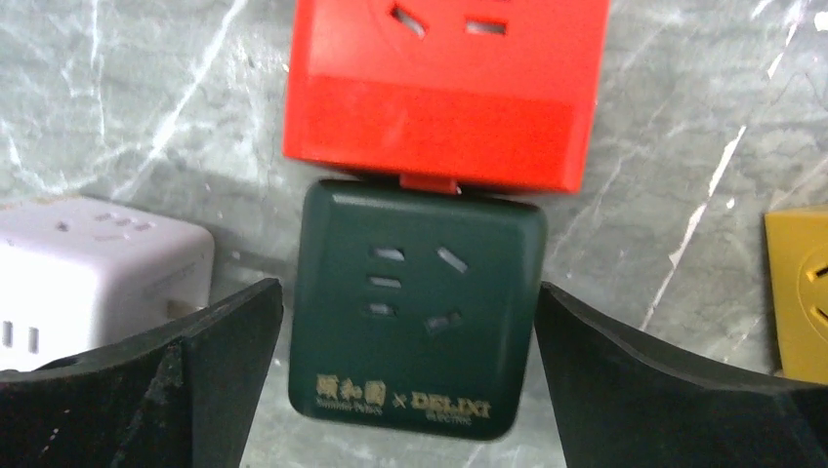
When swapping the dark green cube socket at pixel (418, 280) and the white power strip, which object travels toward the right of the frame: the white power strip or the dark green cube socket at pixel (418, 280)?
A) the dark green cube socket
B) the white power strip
B) the white power strip
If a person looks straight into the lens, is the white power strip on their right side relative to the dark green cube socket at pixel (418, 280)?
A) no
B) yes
B) yes
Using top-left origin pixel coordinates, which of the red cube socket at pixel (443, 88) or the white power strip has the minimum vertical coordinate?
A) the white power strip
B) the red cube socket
B) the red cube socket
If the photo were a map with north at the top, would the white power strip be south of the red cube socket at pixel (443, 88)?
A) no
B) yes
B) yes
